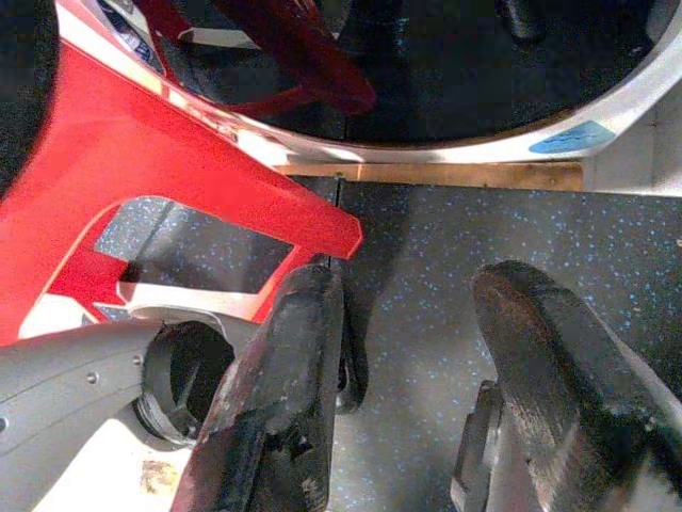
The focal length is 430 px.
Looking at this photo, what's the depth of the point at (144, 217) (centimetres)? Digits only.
77.1
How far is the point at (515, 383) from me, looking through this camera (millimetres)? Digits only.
80
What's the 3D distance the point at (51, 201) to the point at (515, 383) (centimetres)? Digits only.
28.7
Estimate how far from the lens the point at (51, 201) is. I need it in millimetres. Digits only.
264
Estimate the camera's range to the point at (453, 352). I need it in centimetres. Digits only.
59.8
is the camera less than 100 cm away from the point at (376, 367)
Yep.
